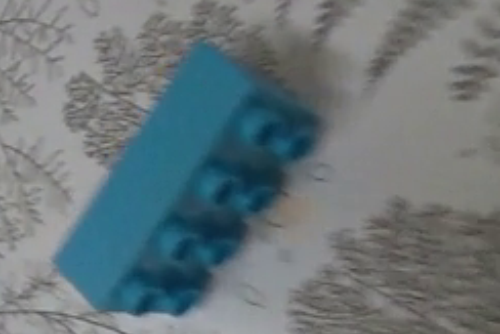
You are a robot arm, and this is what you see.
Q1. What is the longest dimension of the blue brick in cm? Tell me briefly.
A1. Physically, the blue brick is about 6.3 cm in length.

